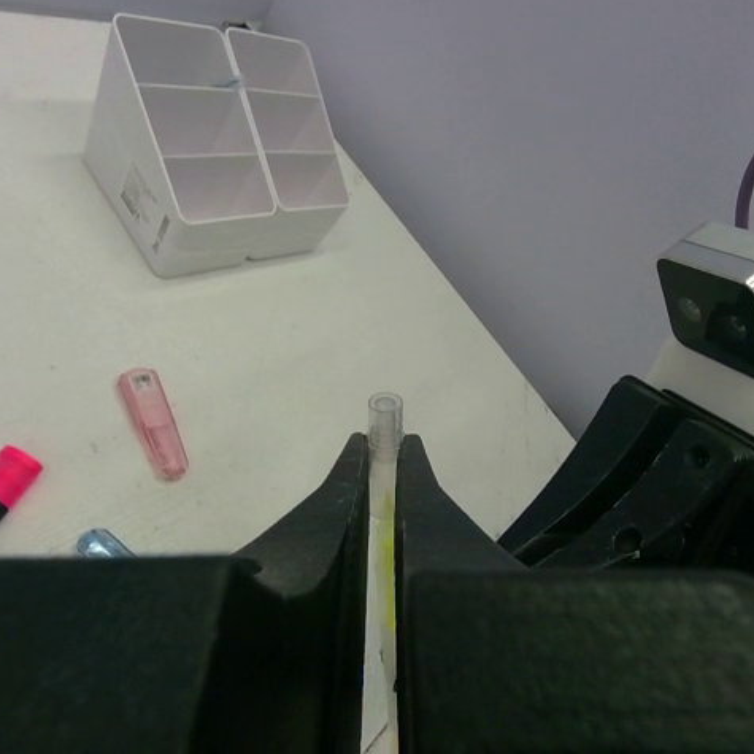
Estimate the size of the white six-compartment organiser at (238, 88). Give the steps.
Physical span ≈ 19.6 cm
Edges: (187, 24), (233, 266)
Span in the image = sqrt((233 - 187)^2 + (266 - 24)^2) = 246 px
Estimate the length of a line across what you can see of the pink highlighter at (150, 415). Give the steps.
Physical span ≈ 8.6 cm
Edges: (133, 368), (175, 480)
Span in the image = sqrt((175 - 133)^2 + (480 - 368)^2) = 120 px
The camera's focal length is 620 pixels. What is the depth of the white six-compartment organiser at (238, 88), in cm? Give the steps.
Depth = focal length * physical span / span in the image = 620 * 19.6 / 246 = 49.4 cm
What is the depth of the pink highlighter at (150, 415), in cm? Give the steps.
Depth = focal length * physical span / span in the image = 620 * 8.6 / 120 = 44.4 cm
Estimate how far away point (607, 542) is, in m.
0.19
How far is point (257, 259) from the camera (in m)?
0.59
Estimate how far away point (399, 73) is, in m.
0.76
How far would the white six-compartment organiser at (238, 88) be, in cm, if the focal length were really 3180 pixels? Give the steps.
Depth = focal length * physical span / span in the image = 3180 * 19.6 / 246 = 253.4 cm
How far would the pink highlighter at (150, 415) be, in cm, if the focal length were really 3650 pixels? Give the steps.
Depth = focal length * physical span / span in the image = 3650 * 8.6 / 120 = 261.6 cm
